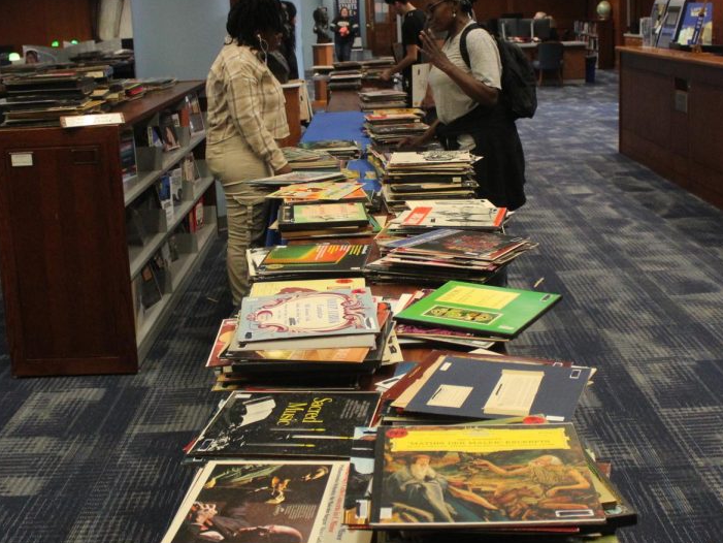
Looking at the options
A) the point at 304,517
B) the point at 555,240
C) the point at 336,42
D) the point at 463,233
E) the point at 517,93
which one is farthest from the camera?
the point at 336,42

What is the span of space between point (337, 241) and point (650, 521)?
4.16 feet

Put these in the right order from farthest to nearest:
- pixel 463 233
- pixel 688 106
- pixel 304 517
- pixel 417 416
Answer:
pixel 688 106 → pixel 463 233 → pixel 417 416 → pixel 304 517

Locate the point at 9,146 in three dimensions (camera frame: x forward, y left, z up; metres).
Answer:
(4.16, 1.48, 0.53)

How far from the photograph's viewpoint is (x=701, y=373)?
163 inches

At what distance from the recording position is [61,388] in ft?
14.1

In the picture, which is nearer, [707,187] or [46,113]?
[46,113]

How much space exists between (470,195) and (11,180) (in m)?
2.03

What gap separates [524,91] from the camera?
13.8 feet

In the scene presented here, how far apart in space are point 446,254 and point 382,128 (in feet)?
8.02

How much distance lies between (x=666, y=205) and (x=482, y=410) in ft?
20.6

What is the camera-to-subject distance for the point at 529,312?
2.15 meters

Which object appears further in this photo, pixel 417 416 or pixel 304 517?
pixel 417 416

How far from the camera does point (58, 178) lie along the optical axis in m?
4.20

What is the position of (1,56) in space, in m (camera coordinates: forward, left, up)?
(11.81, 4.30, 2.57)

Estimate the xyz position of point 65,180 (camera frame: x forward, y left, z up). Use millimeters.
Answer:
(4206, 1256, 388)

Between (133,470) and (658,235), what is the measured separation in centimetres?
432

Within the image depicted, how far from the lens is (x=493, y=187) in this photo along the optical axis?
4266 millimetres

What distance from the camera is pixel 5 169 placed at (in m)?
4.19

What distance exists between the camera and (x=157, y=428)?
150 inches

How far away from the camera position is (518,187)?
4325mm

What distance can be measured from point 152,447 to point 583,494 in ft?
8.36

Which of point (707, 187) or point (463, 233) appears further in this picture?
point (707, 187)
